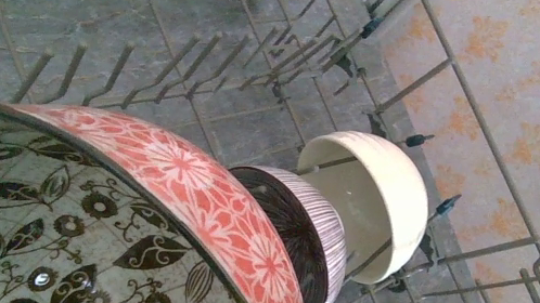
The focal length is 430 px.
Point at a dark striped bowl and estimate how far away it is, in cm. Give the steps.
Position in the image: (305, 239)
Edge pixels: (271, 166), (335, 299)
Apparent size = √((335 - 271)² + (299 - 166)²) = 148 px
True size ≈ 8.5 cm
Depth = focal length · true size / apparent size = 430 · 8.5 / 148 = 24.7 cm
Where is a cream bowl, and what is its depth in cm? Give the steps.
Position in the image: (381, 197)
Edge pixels: (339, 132), (403, 265)
Apparent size = √((403 - 339)² + (265 - 132)²) = 148 px
True size ≈ 10.3 cm
Depth = focal length · true size / apparent size = 430 · 10.3 / 148 = 29.9 cm
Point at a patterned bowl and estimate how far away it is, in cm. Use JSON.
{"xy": [105, 272], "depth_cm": 14.9}
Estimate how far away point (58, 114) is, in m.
0.076
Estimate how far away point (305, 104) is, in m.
0.448
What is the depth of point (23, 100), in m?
0.304
